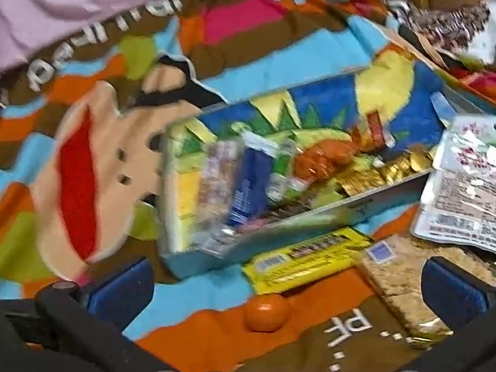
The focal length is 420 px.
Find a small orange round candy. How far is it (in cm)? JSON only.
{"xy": [266, 313], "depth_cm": 29.7}
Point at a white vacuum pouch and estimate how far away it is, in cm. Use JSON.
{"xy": [483, 187], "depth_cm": 34.2}
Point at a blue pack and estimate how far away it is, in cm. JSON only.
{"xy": [248, 184], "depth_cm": 43.3}
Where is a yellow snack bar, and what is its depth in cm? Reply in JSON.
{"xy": [305, 263], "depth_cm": 33.2}
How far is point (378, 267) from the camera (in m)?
0.30
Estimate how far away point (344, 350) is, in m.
0.26
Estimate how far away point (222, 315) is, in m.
0.32
